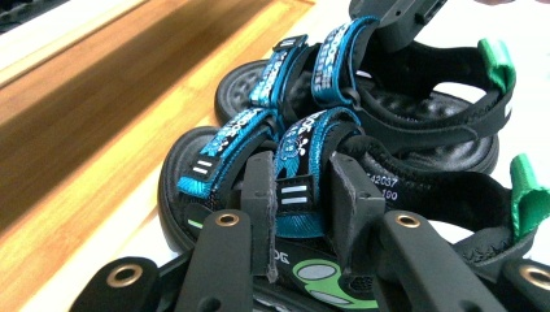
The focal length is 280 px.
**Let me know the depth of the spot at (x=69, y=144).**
The depth is 21.7 centimetres.

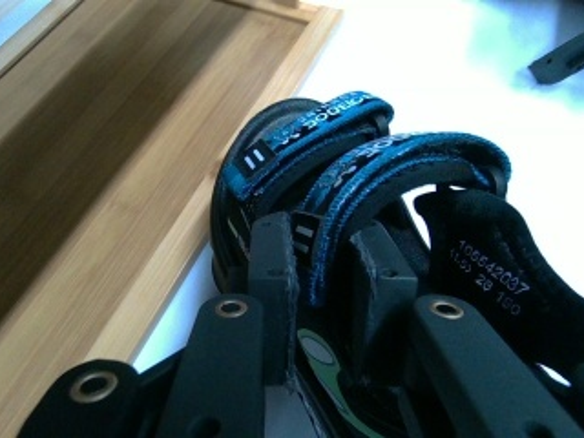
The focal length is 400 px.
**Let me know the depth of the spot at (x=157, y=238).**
The depth is 22.2 centimetres.

